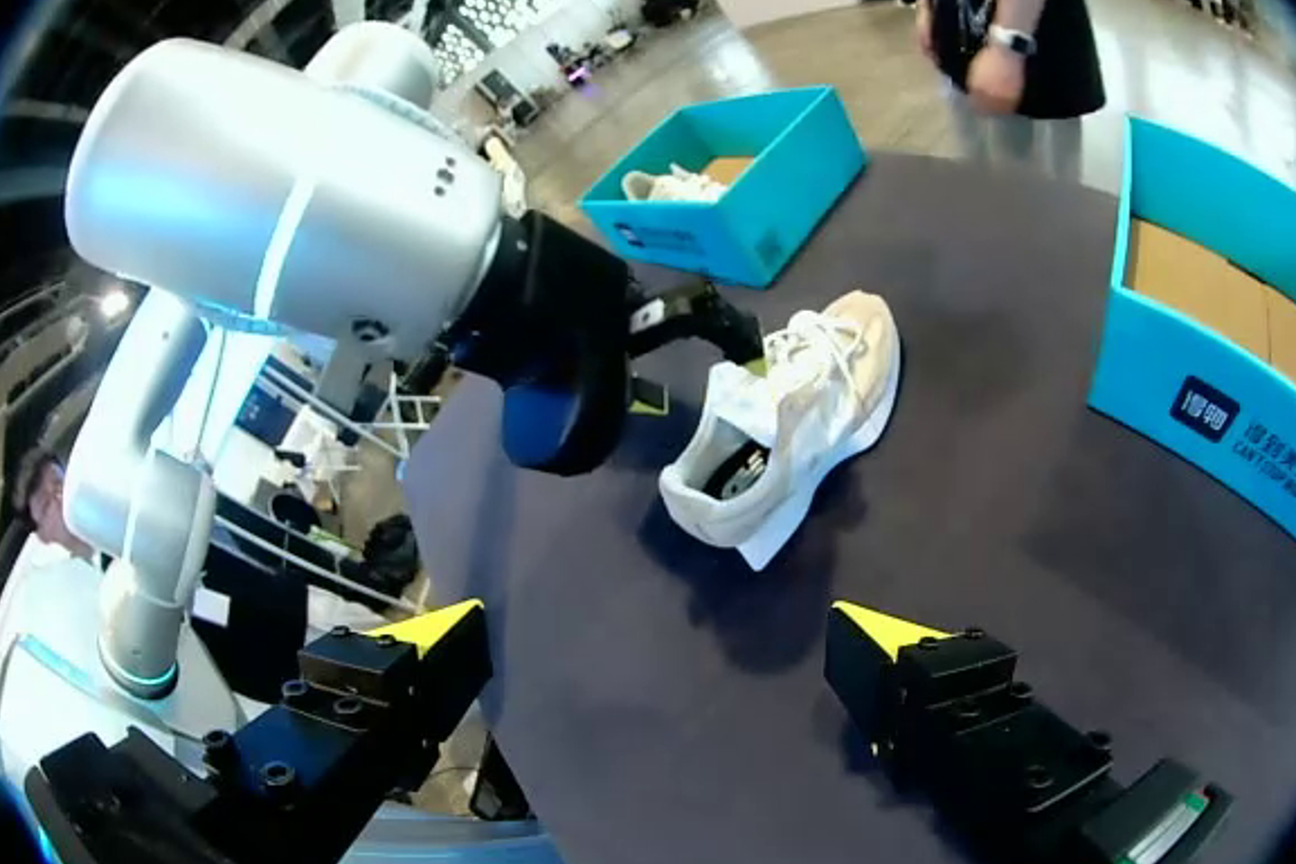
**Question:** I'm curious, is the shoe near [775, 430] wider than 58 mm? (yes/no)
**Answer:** yes

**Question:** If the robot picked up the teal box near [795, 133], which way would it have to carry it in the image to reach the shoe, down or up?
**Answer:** down

